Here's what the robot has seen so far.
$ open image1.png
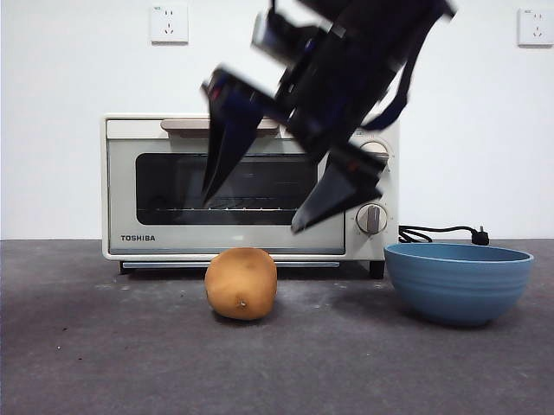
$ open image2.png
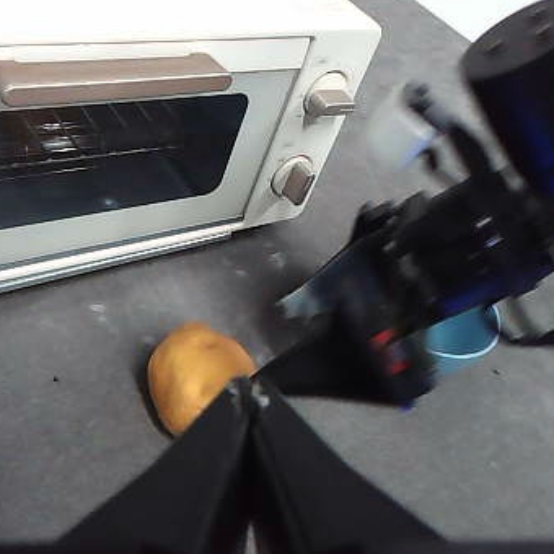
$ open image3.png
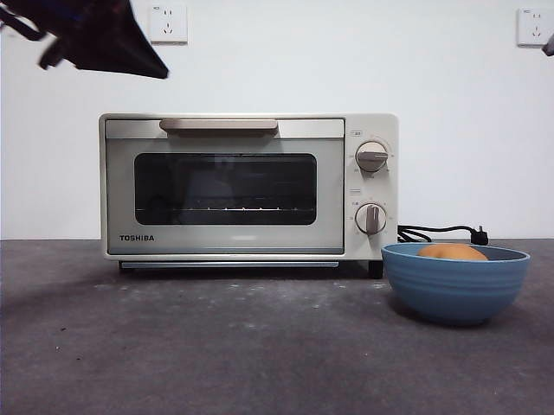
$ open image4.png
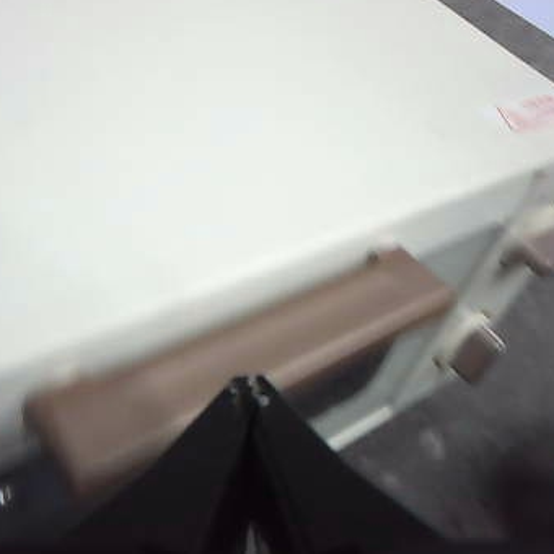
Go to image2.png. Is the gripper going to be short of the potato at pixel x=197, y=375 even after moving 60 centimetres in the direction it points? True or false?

False.

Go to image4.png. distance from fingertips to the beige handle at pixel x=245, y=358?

The gap from the gripper tips to the beige handle at pixel x=245, y=358 is around 8.3 centimetres.

